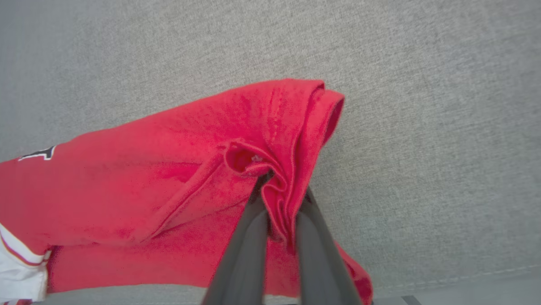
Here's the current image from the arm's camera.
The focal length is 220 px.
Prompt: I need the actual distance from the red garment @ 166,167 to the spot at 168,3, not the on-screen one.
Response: 130 millimetres

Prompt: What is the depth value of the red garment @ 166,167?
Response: 154 millimetres

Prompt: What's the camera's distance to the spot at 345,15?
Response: 133 millimetres

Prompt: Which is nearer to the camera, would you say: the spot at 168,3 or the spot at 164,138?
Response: the spot at 164,138

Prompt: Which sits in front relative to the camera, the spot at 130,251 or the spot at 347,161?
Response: the spot at 347,161

